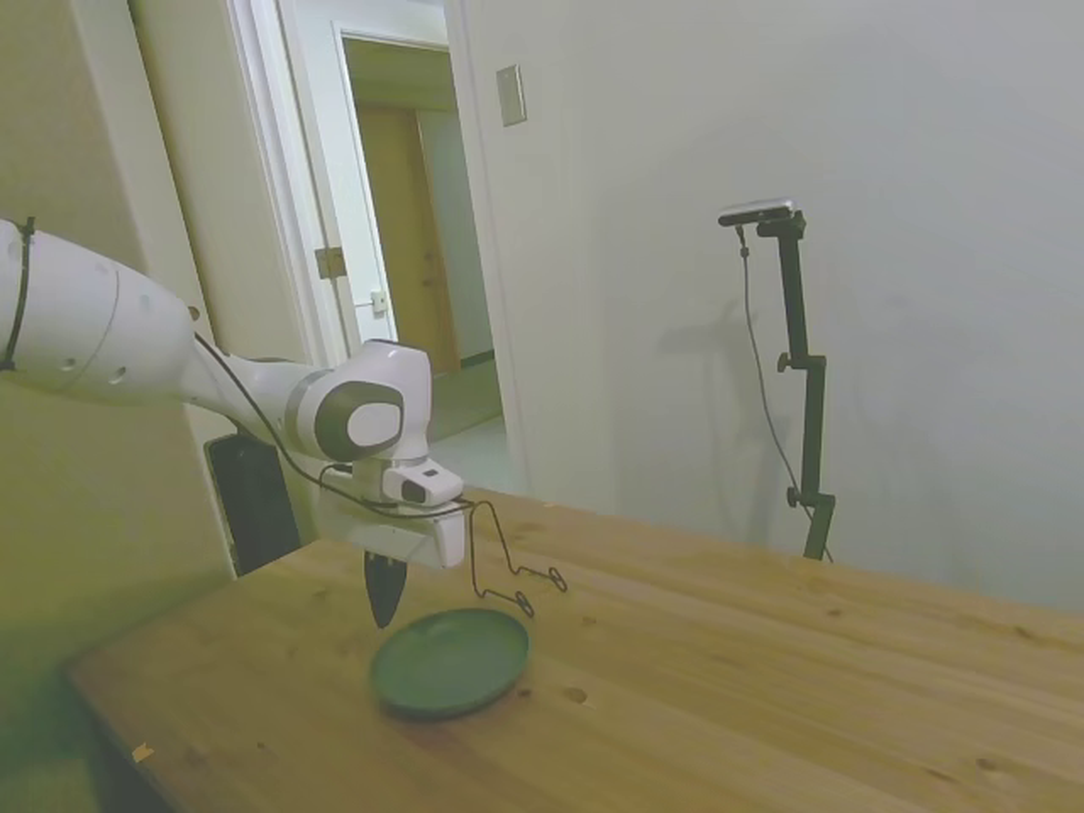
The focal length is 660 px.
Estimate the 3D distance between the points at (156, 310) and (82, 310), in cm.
5.3
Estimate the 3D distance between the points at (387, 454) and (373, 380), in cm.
9.2
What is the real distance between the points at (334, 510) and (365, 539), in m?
0.055
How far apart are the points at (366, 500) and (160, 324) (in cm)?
33.9
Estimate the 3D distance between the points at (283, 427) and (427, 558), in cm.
21.7
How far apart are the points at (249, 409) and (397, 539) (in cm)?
22.0
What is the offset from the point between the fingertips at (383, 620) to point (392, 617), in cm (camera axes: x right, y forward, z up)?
1.1, -0.1, 0.5
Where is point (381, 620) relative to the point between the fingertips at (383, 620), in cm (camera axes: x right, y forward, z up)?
0.1, -1.3, 0.4
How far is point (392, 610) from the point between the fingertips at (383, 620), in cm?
2.0
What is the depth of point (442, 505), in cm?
75.1
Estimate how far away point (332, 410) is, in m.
0.655
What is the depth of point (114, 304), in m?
0.474
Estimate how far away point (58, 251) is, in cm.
44.8
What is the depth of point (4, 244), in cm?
42.0
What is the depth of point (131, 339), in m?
0.478
